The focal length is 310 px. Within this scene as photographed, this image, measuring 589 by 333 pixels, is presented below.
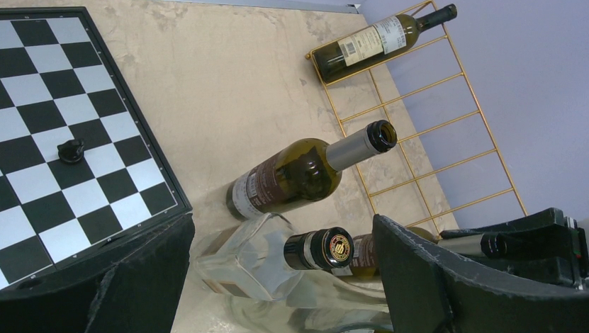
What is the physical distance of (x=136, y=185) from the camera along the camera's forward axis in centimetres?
39.1

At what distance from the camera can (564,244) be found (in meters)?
0.284

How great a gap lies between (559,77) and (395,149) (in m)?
0.357

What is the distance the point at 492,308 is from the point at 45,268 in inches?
15.91

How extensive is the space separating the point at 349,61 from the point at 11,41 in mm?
516

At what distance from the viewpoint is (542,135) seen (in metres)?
0.659

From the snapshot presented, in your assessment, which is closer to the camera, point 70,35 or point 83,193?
point 83,193

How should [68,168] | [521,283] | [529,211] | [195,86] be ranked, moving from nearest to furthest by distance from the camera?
[521,283], [68,168], [195,86], [529,211]

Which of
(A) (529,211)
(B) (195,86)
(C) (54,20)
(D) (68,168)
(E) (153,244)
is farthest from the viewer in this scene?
(A) (529,211)

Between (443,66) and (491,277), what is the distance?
0.824 meters

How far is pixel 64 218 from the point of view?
33.9cm

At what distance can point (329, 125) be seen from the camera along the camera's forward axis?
655 mm

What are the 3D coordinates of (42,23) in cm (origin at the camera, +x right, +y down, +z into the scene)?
(-31.8, -18.1, 38.6)

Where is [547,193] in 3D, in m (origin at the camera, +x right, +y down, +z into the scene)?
(0.581, 0.062, 0.682)

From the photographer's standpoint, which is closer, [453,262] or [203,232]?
[453,262]

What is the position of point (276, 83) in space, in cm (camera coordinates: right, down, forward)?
(-3.5, -16.5, 60.6)

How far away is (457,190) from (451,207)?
0.055 metres

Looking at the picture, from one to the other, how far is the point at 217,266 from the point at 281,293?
0.077 metres

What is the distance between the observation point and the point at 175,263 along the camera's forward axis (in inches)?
4.74

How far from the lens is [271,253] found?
259 mm

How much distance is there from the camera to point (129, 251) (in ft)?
0.307

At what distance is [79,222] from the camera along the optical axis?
346 millimetres

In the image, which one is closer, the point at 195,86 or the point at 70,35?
the point at 70,35
